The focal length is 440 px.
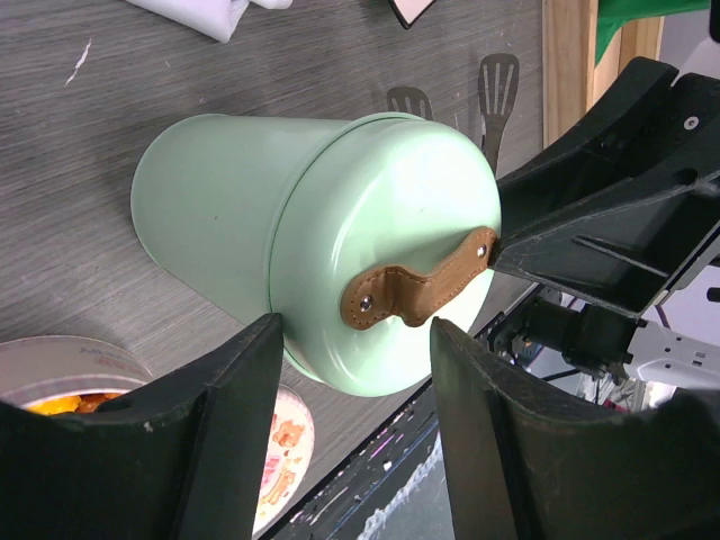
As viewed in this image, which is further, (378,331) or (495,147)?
(495,147)

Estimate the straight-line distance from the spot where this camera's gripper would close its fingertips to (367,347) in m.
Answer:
0.01

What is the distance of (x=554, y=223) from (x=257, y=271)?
12.0cm

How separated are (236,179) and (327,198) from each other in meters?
0.05

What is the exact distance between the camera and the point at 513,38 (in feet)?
1.47

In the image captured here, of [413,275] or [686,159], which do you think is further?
[686,159]

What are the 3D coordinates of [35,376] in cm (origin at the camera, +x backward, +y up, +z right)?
(-18.7, -4.5, -14.0)

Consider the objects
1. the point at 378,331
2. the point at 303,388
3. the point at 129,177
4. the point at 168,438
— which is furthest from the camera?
the point at 303,388

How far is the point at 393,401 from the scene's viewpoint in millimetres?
465

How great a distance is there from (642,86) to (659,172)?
0.05 m

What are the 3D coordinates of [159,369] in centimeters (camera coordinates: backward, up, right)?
(-27.5, -6.1, -12.7)

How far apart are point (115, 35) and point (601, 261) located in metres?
0.26

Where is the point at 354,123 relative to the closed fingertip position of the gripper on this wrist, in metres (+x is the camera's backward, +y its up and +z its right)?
(-0.005, 0.069, 0.000)

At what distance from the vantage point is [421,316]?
0.500ft

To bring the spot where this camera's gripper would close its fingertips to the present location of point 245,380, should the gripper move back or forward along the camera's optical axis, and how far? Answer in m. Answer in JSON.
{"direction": "back", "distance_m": 0.047}

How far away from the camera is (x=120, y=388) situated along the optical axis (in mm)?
199

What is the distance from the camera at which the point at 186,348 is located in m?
0.28

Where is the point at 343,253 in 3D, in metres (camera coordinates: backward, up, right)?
(-0.134, 0.006, -0.005)

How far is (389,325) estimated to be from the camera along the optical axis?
0.526 ft

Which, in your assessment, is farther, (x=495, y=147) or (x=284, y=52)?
(x=495, y=147)

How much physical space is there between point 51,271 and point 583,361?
1.834ft

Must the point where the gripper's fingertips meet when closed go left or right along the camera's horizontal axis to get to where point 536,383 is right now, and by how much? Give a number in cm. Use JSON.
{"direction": "right", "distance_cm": 3.8}

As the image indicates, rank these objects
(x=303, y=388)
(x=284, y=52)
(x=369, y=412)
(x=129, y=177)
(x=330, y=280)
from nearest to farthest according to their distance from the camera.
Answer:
(x=330, y=280) < (x=129, y=177) < (x=284, y=52) < (x=303, y=388) < (x=369, y=412)

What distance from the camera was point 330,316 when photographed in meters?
0.14

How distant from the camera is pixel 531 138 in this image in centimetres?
52.5

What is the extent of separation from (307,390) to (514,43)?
0.40 m

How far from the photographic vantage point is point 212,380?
0.285 feet
